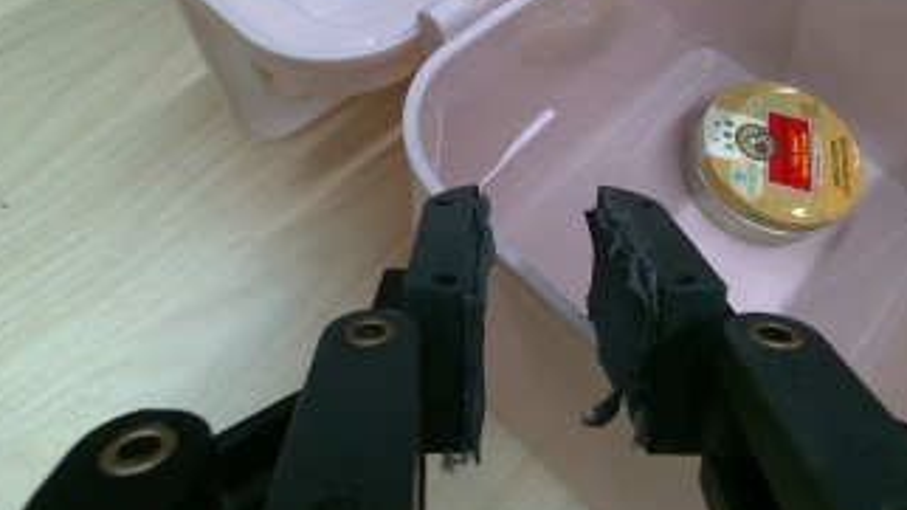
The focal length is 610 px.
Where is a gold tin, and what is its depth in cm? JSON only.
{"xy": [770, 170], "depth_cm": 24.7}
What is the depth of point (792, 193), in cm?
24.3
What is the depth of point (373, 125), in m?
0.264
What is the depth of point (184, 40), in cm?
27.2
